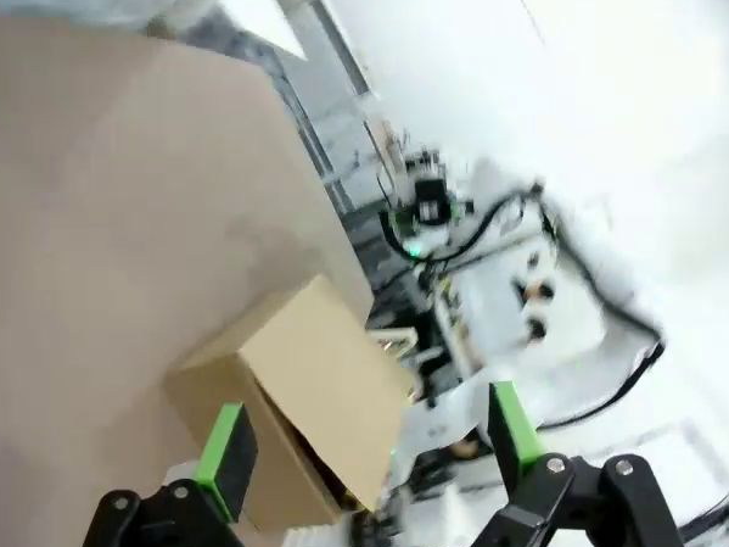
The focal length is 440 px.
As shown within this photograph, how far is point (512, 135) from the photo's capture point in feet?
12.648

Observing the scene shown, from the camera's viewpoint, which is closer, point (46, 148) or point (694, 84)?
point (46, 148)

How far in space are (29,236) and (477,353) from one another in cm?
258.8

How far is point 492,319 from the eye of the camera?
2626 millimetres

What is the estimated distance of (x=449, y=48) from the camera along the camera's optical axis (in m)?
3.630

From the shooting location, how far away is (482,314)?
104.60 inches

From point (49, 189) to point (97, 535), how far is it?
0.301 meters

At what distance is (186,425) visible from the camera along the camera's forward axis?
0.340m

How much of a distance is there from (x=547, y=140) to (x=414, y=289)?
241.1 centimetres

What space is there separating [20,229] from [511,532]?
32.9cm

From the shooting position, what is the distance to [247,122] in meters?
0.700

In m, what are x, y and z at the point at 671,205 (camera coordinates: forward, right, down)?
(3.731, 3.163, -0.709)

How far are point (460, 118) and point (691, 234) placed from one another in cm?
279.7

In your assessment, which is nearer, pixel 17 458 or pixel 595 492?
pixel 595 492

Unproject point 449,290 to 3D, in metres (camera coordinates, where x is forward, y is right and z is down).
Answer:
(2.870, 0.563, 0.112)

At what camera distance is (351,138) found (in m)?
3.901

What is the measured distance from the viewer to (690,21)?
2956 millimetres

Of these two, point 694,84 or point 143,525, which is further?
point 694,84

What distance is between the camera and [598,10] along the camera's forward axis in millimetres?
3197

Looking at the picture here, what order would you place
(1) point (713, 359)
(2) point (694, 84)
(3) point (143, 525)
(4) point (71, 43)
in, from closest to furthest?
1. (3) point (143, 525)
2. (4) point (71, 43)
3. (1) point (713, 359)
4. (2) point (694, 84)

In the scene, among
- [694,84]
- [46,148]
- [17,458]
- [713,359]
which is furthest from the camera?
[694,84]

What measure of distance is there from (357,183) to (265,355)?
381.8 cm

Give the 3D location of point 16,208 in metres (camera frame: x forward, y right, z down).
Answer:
(0.240, -0.247, -0.046)
